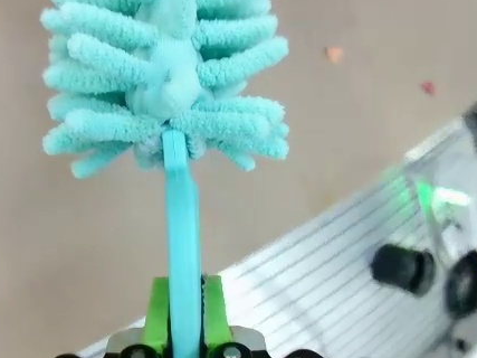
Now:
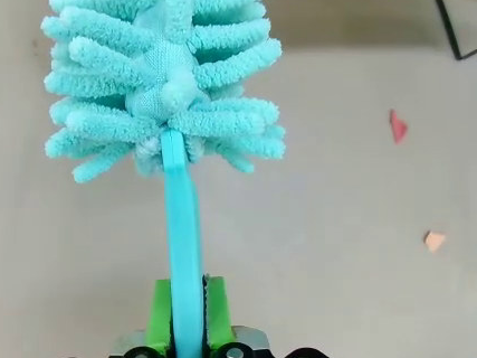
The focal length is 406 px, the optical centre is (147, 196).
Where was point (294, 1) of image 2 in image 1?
out of view
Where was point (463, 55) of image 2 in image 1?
out of view
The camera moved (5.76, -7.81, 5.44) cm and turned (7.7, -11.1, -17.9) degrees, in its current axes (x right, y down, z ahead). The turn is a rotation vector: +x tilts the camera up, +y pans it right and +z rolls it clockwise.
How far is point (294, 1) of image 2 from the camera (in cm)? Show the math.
Same point in image 1: out of view, so can't triangulate
Depth ≈ 37.2 cm
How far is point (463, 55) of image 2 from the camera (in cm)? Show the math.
Same point in image 1: out of view, so can't triangulate
Depth ≈ 37.2 cm
